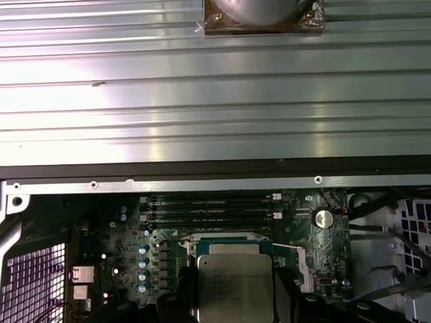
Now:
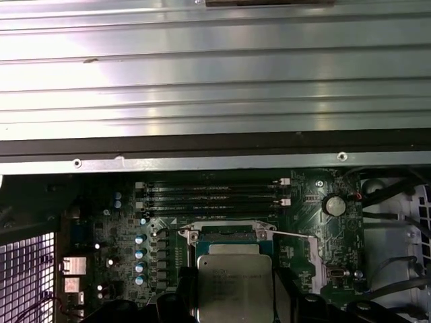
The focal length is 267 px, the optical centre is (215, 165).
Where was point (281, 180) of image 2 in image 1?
[273, 195]
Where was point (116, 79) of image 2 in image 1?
[121, 101]
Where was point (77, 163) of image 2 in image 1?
[93, 184]
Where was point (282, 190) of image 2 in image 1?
[274, 204]
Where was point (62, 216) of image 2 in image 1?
[73, 228]
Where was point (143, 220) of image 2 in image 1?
[146, 232]
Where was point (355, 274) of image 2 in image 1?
[343, 282]
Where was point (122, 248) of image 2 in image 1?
[126, 258]
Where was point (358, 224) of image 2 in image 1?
[345, 236]
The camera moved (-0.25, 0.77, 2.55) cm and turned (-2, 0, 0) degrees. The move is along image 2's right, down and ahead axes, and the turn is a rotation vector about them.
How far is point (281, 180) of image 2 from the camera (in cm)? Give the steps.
In image 1: (273, 195)
Lens distortion: small
Without the rotation = (273, 195) rotated by (2, 0, 0) degrees = (273, 186)
Shift in x = 273 - 281 = -8 px, too small to triangulate
Estimated depth: about 26.7 cm
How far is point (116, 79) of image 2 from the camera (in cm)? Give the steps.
In image 1: (121, 101)
Lens distortion: small
Without the rotation = (121, 101) rotated by (2, 0, 0) degrees = (120, 91)
Shift in y = 91 - 79 = 12 px
Pixels from centre = 91 - 165 = -74 px
Depth = (focal length * move down - pixels from centre * move ahead) / shift = (267 * 0.77 - (-74) * 2.55) / 12 = (205.59 - (-188.7)) / 12 = 394.29 / 12 = 32.9 cm
